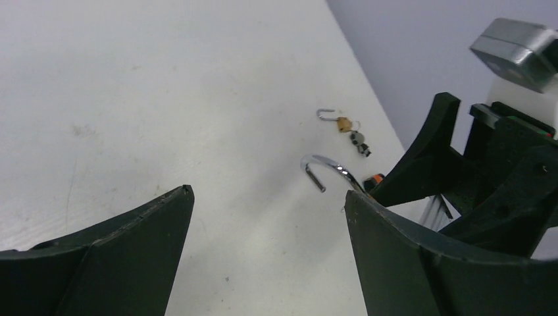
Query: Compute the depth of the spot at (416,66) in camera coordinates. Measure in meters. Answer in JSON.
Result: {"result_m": 0.676}
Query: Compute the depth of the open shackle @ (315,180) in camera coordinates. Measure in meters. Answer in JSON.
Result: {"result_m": 0.476}
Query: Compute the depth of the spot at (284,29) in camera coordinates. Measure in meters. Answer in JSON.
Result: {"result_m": 0.553}
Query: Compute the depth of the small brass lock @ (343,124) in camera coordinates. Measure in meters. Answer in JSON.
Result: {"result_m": 0.567}
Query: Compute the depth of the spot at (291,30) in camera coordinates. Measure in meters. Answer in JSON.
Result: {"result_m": 0.565}
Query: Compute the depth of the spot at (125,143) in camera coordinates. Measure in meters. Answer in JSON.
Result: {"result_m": 0.307}
